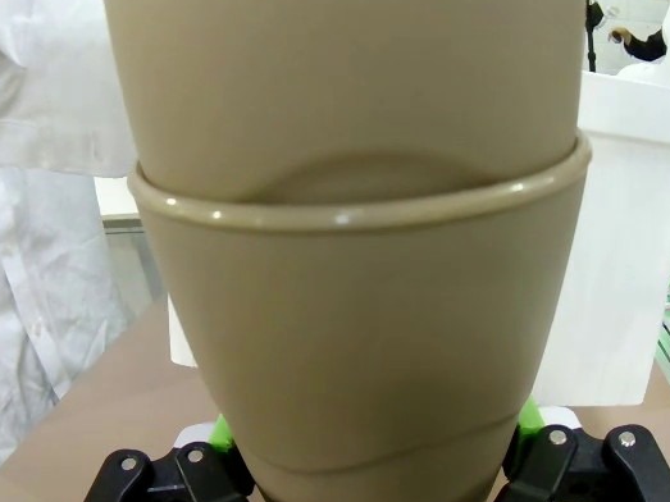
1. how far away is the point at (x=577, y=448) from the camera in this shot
About 9.0 centimeters.
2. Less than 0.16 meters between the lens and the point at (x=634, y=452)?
Yes.
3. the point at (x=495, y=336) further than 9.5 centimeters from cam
No.
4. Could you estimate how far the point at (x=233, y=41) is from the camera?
About 4.9 centimeters.
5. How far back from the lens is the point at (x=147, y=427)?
About 38.3 centimeters.
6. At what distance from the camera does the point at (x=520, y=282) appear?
About 6.7 centimeters.
